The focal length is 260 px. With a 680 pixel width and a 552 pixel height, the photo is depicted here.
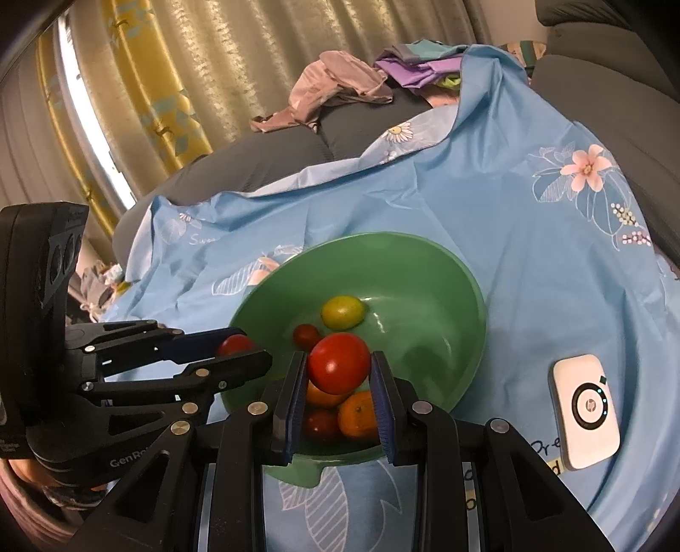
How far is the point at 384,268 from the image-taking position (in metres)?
0.26

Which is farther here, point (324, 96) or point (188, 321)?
point (324, 96)

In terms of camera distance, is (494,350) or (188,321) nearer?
(494,350)

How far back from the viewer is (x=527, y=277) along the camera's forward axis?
0.24 metres

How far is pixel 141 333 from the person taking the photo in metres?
0.14

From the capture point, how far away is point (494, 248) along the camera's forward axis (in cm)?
29.1

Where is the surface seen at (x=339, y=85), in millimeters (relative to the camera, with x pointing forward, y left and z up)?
(452, -2, 461)

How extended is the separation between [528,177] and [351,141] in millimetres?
391

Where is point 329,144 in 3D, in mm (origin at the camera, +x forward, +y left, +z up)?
(553, 22, 350)

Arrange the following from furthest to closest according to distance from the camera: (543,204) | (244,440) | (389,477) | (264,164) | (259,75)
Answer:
1. (259,75)
2. (264,164)
3. (543,204)
4. (389,477)
5. (244,440)

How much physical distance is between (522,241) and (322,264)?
26.6 cm

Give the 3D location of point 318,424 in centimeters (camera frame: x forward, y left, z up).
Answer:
(18.1, 1.5, -10.1)

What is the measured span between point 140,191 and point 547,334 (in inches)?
52.90

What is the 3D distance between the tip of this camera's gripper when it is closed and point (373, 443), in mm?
82

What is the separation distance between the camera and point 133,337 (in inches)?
4.72

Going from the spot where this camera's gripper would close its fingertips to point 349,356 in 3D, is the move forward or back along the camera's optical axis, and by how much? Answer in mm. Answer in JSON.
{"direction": "back", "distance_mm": 23}

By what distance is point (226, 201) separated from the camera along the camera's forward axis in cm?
55.7

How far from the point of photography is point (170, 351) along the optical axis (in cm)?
13.3

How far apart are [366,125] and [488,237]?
0.39 m

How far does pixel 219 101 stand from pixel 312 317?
3.317 ft

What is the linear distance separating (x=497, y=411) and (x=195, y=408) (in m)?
0.20

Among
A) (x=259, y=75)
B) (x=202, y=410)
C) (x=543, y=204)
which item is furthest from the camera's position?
(x=259, y=75)

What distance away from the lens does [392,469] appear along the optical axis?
0.16m

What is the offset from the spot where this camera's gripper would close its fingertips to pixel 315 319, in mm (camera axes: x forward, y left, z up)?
(152, 27, 6)

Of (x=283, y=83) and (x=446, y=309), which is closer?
(x=446, y=309)

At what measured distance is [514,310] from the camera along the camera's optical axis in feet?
0.73

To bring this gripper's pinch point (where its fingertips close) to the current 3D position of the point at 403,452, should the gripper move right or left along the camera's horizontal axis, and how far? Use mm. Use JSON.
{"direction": "right", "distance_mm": 18}
